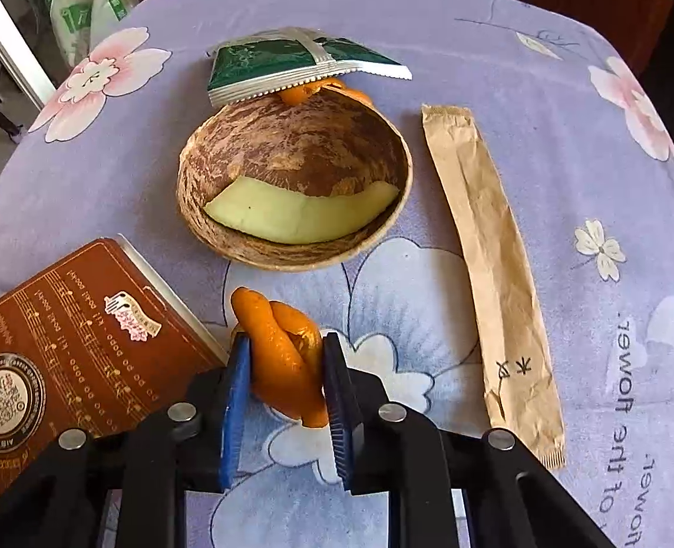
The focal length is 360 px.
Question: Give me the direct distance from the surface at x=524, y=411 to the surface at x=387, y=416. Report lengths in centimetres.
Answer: 8.5 cm

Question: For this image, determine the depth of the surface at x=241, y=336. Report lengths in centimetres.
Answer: 11.6 cm

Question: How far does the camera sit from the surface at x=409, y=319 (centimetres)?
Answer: 15.2 cm

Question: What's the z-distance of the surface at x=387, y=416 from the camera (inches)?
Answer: 3.2 in

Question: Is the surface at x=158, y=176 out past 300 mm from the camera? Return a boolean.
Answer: false

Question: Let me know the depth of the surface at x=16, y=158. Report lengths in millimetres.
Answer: 203 mm

